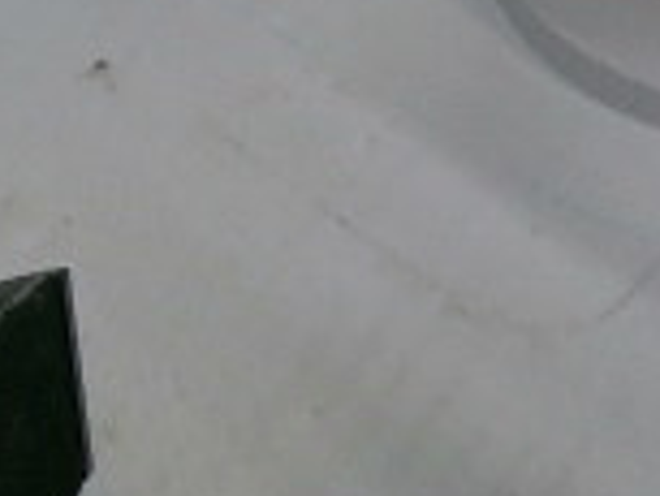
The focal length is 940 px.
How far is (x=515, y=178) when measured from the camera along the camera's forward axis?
241 mm

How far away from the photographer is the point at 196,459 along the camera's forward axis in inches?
8.84

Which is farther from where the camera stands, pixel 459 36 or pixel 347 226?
pixel 459 36

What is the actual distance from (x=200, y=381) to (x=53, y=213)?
7.0 centimetres

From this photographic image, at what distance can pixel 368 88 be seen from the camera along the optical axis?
263 millimetres

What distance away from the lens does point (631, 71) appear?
23.4 centimetres

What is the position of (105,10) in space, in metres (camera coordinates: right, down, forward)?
(-0.069, -0.073, 0.296)

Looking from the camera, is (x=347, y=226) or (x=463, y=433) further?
(x=347, y=226)

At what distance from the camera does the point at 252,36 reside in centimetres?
28.0

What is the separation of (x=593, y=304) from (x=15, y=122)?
175 mm

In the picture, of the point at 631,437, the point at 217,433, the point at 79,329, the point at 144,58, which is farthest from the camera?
the point at 144,58

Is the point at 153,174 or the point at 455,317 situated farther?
the point at 153,174

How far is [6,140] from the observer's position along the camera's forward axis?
28.1 cm

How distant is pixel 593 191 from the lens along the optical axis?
23.5 cm

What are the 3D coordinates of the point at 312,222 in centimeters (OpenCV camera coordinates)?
(-0.4, -0.7, 24.8)

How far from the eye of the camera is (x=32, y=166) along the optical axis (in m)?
0.275

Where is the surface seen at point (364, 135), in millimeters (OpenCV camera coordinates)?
(10, -30, 257)

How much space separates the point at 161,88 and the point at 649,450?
0.168 metres

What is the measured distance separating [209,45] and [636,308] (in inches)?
5.73

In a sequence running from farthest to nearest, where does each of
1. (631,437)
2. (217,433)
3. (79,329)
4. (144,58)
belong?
(144,58) → (79,329) → (217,433) → (631,437)

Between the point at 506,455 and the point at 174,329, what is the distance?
0.089m

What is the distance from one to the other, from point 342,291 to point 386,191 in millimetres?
30

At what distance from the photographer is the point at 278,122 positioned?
26.4 cm
